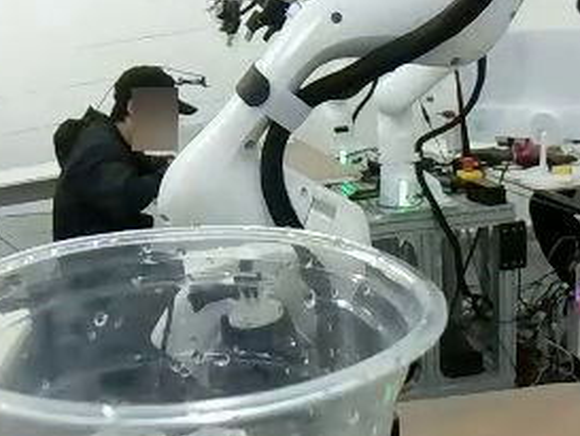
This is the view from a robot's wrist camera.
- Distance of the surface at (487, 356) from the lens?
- around 261.4 cm
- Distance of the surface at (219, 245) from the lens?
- around 14.5 cm
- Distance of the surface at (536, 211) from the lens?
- around 282.9 cm
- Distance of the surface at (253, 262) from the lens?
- around 14.4 cm
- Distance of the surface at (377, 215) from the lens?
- around 233.7 cm
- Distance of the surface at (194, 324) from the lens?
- around 14.5 cm
